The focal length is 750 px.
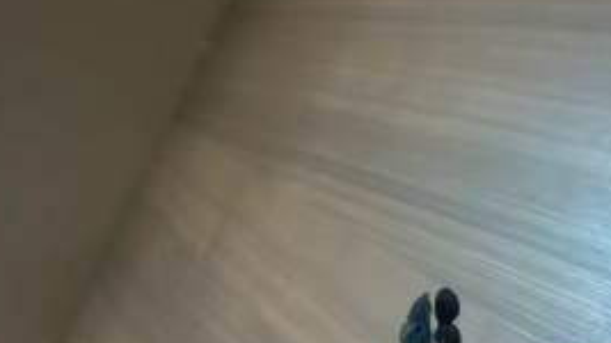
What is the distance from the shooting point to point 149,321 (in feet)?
2.583

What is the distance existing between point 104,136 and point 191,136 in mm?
114

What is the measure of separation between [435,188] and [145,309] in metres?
0.411

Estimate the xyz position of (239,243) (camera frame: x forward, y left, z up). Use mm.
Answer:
(697, 57, -65)

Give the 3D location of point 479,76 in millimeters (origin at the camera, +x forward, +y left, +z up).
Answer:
(504, -121, 66)

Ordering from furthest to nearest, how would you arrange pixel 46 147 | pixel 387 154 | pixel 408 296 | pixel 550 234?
pixel 46 147 > pixel 387 154 > pixel 408 296 > pixel 550 234

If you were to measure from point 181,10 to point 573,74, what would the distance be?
0.590m

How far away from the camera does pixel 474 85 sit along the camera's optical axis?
19.91 inches

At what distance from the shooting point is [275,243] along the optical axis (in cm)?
64.5

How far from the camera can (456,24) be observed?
54.8 cm

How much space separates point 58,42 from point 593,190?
66.5 centimetres

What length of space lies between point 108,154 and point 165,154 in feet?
0.220

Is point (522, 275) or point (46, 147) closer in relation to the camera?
point (522, 275)

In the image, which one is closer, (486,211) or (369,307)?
(486,211)

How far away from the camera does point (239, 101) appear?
0.809 meters

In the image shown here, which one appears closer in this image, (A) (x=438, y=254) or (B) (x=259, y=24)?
(A) (x=438, y=254)

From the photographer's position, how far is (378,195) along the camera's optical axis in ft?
1.807

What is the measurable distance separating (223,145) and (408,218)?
333mm

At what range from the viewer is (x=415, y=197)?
20.27 inches

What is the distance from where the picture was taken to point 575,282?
0.381 m

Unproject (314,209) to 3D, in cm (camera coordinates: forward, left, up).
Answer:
(61.4, -1.0, -3.1)

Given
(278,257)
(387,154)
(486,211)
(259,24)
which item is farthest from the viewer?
(259,24)

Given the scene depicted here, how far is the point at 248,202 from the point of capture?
2.326 feet
